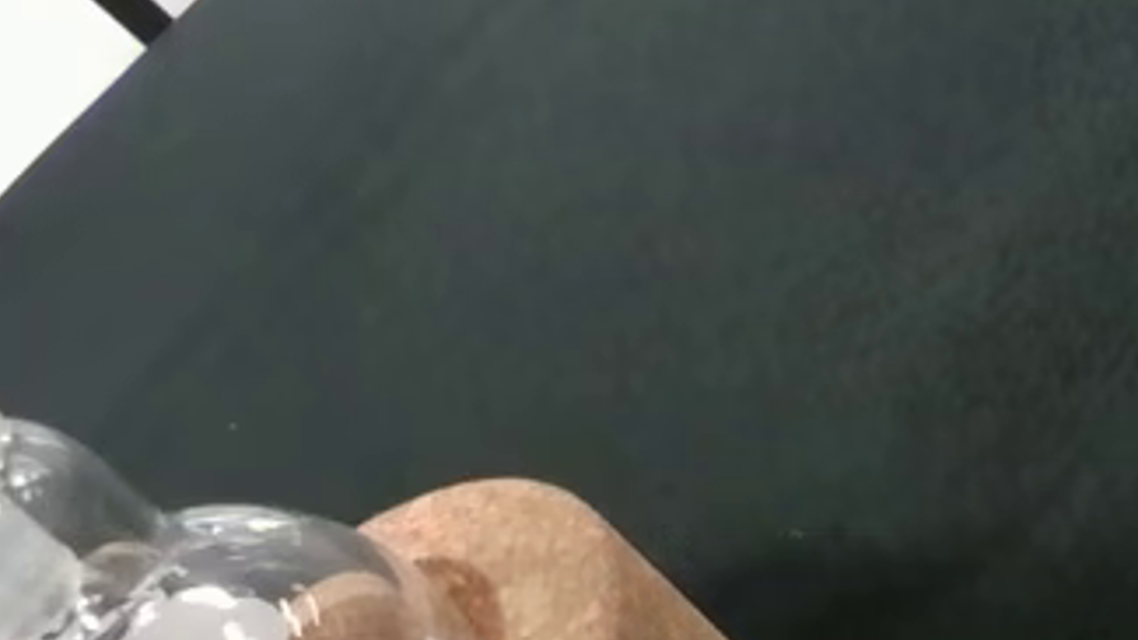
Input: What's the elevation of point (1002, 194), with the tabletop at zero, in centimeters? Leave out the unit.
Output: 0.0
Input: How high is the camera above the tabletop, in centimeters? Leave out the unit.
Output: 11.7
